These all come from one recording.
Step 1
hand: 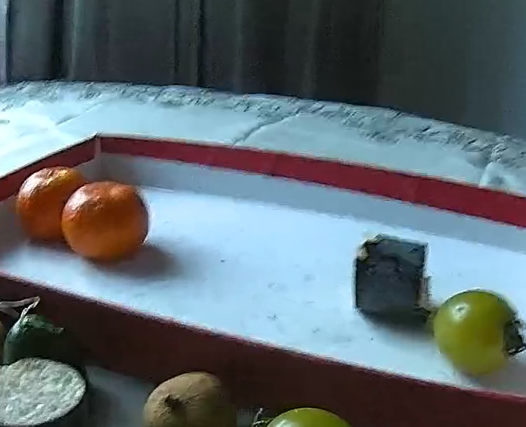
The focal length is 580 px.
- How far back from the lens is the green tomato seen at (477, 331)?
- Approx. 20.6 cm.
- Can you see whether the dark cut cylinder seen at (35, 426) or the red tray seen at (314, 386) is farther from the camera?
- The red tray.
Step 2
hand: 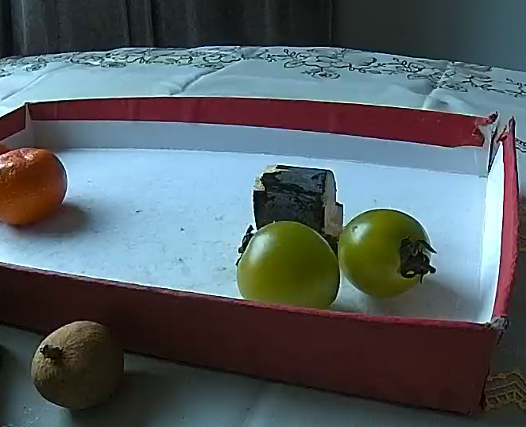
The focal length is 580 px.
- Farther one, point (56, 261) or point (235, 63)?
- Point (235, 63).
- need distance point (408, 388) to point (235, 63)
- Approx. 47.1 cm.
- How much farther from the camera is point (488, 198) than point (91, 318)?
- Approx. 9.4 cm.
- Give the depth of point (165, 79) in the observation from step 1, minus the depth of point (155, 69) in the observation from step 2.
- 43.6 cm.
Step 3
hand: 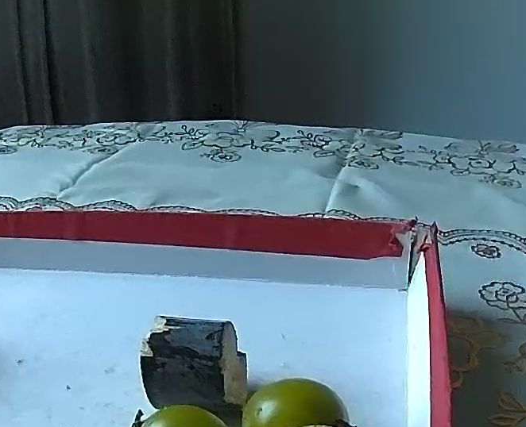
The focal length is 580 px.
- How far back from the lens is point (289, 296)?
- Approx. 28.3 cm.
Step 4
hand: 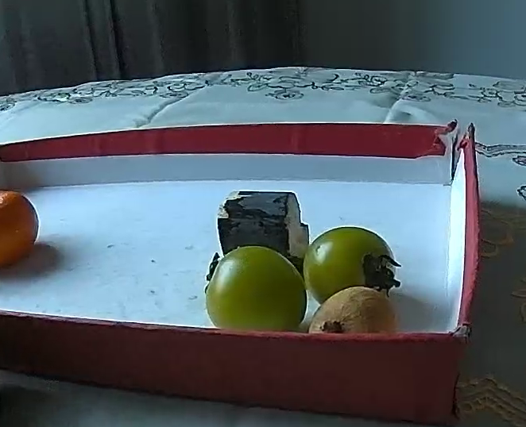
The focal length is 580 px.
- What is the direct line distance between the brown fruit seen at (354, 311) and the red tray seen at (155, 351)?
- Approx. 6.3 cm.
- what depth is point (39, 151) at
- Approx. 38.7 cm.
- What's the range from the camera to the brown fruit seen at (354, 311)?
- Approx. 18.4 cm.
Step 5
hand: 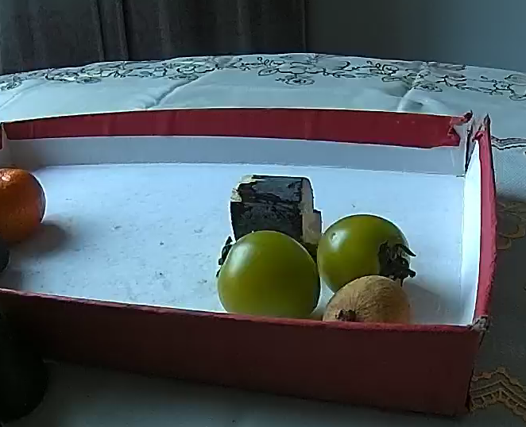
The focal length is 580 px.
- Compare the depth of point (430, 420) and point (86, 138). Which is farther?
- Point (86, 138).
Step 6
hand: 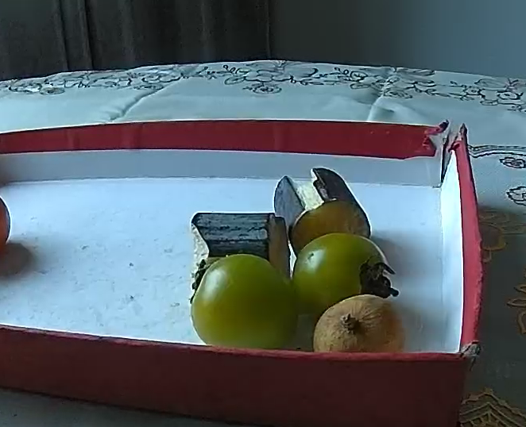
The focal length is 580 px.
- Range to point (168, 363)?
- Approx. 16.0 cm.
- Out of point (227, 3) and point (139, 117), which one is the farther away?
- Point (227, 3).
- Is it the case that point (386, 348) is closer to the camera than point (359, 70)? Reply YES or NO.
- YES.
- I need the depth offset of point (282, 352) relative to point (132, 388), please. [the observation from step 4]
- Approx. -2.6 cm.
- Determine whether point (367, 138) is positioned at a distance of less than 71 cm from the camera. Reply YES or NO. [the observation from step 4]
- YES.
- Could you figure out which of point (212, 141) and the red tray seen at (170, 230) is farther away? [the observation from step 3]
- Point (212, 141).
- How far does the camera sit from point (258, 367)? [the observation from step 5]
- Approx. 17.3 cm.
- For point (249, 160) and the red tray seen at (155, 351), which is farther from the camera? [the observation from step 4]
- Point (249, 160).
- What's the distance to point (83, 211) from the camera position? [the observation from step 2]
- Approx. 29.9 cm.
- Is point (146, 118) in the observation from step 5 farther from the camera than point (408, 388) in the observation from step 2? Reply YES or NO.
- YES.
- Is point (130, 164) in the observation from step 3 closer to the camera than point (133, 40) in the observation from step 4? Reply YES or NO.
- YES.
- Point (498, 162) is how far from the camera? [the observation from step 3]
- Approx. 50.2 cm.
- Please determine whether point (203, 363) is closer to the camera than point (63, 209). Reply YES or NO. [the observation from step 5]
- YES.
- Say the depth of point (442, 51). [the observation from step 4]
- Approx. 115.1 cm.
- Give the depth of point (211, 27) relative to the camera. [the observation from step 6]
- Approx. 126.8 cm.
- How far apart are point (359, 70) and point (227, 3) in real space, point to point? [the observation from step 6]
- Approx. 78.9 cm.
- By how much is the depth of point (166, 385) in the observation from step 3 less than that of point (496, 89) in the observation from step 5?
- 31.7 cm.
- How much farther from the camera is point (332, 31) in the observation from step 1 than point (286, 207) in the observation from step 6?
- 106.9 cm.
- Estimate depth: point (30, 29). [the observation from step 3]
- Approx. 91.4 cm.
